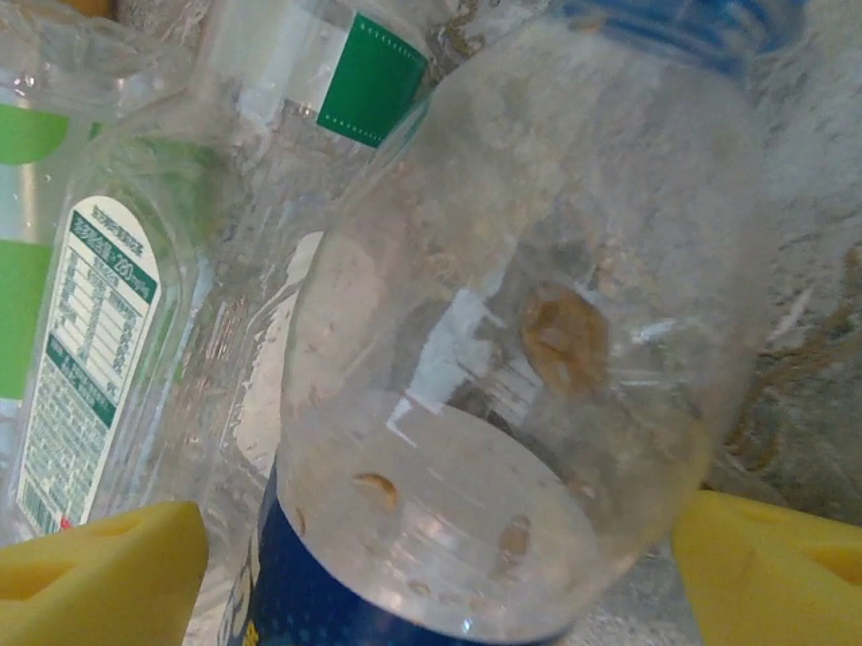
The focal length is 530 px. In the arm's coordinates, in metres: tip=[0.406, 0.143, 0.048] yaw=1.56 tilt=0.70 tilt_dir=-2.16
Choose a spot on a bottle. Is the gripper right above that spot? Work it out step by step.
Bottle: pixel (76, 73)
Where the gripper would land: (438, 522)
Error right in the image ≈ -0.094 m
Error up in the image ≈ 0.095 m
Image right, in the arm's axes = (cos(yaw), sin(yaw)) = (cos(1.56), sin(1.56)) = (0.011, 1.000)
Image up, in the arm's axes = (-sin(yaw), cos(yaw)) = (-1.000, 0.011)
Move = error right · image right + error up · image up = -0.094 · (0.011, 1.000) + 0.095 · (-1.000, 0.011) = (-0.096, -0.093) m
Target = tip + move = (0.406, 0.143) + (-0.096, -0.093) = (0.310, 0.050) m
Length of the move = √((-0.096)² + (-0.093)²) = 0.134 m
Lined up (within 0.02 m)? 0.134 ≥ 0.02, so no
